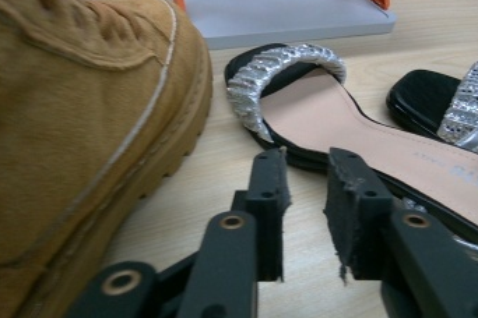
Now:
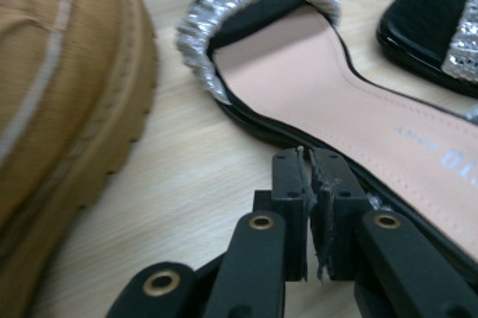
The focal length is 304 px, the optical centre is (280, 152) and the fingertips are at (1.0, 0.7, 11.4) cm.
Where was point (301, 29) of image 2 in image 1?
[317, 86]
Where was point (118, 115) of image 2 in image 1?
[183, 130]
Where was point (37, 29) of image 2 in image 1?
[156, 63]
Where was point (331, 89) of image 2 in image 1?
[353, 130]
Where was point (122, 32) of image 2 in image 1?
[195, 73]
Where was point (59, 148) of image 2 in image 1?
[147, 144]
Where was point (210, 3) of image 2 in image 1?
[262, 66]
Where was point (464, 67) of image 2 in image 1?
[454, 134]
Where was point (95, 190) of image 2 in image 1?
[154, 185]
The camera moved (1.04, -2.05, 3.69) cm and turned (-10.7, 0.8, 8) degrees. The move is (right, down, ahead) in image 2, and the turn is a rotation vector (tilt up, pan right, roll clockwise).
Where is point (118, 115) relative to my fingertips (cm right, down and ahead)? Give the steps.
Match in image 1: (183, 130)
Lens distortion: small
Without the rotation = (183, 130) rotated by (10.7, -0.8, -8) degrees = (169, 86)
Shift in x = 169 - 118 = 51 px
Pixels from centre = 169 - 280 = -111 px
Depth = (focal length * move right - pixels from centre * move ahead) / shift = (304 * 1.04 - (-111) * 3.69) / 51 = (316.16 - (-409.59)) / 51 = 725.75 / 51 = 14.2 cm
Right of the camera = (x - centre x) * depth / focal length = (118 - 280) * 14.2 / 304 = -7.6 cm
Down from the camera = (y - centre y) * depth / focal length = (115 - 152) * 14.2 / 304 = -1.7 cm
Offset = (right, down, depth) - fingertips = (-7.6, -1.7, 14.2) - (1.0, 0.7, 11.4) = (-8.6, -2.4, 2.8) cm
Between the fingers? no
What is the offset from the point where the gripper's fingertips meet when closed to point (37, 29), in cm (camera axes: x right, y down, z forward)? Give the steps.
Match in image 1: (156, 63)
Lens distortion: small
Without the rotation = (156, 63) rotated by (10.7, -0.8, -8) degrees = (126, 17)
Shift in x = 126 - 37 = 89 px
Pixels from centre = 126 - 280 = -154 px
Depth = (focal length * move right - pixels from centre * move ahead) / shift = (304 * 1.04 - (-154) * 3.69) / 89 = (316.16 - (-568.26)) / 89 = 884.42 / 89 = 9.9 cm
Right of the camera = (x - centre x) * depth / focal length = (37 - 280) * 9.9 / 304 = -7.9 cm
Down from the camera = (y - centre y) * depth / focal length = (29 - 152) * 9.9 / 304 = -4.0 cm
Offset = (right, down, depth) - fingertips = (-7.9, -4.0, 9.9) - (1.0, 0.7, 11.4) = (-8.9, -4.7, -1.5) cm
Between the fingers? no
